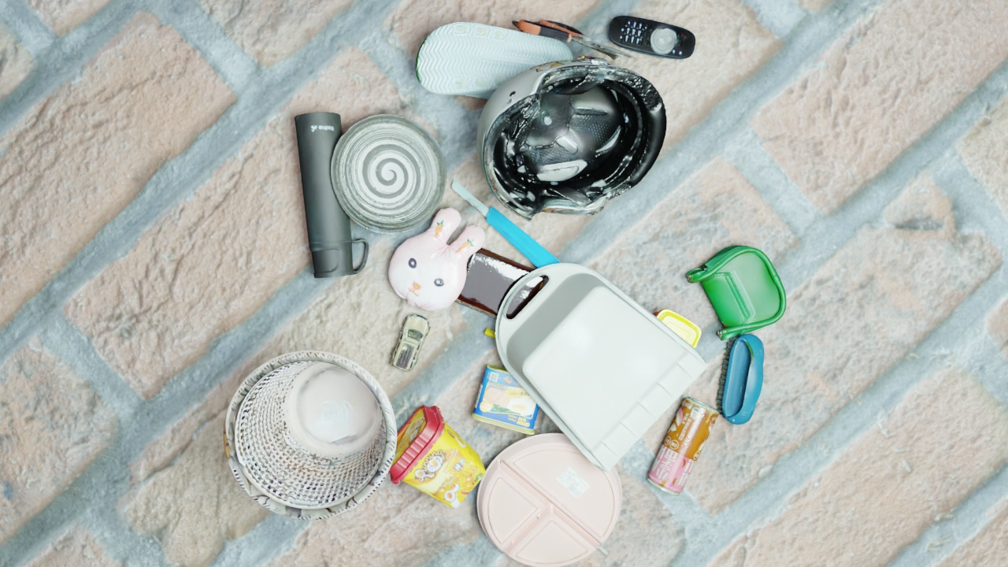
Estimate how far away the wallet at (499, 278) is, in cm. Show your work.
Edge pixels: (471, 257), (522, 277)
Physical span across the line of sight: about 8.6 cm
Span in pixels = sqrt((522 - 471)^2 + (277 - 257)^2) = 55 px
Focal length: about 720 px
Distance = focal length * physical span / span in pixels = 720 * 8.6 / 55 = 112.6 cm
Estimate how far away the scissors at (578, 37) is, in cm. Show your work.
Edge pixels: (514, 20), (632, 56)
Physical span across the line of sight: about 17.7 cm
Span in pixels = sqrt((632 - 514)^2 + (56 - 20)^2) = 123 px
Distance = focal length * physical span / span in pixels = 720 * 17.7 / 123 = 103.6 cm
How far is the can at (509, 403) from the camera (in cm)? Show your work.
Edge pixels: (478, 391), (539, 408)
Physical span across the line of sight: about 9.7 cm
Span in pixels = sqrt((539 - 478)^2 + (408 - 391)^2) = 63 px
Distance = focal length * physical span / span in pixels = 720 * 9.7 / 63 = 110.9 cm
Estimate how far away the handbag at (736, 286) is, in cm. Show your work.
Edge pixels: (719, 251), (760, 328)
Physical span across the line of sight: about 13.5 cm
Span in pixels = sqrt((760 - 719)^2 + (328 - 251)^2) = 87 px
Distance = focal length * physical span / span in pixels = 720 * 13.5 / 87 = 111.7 cm
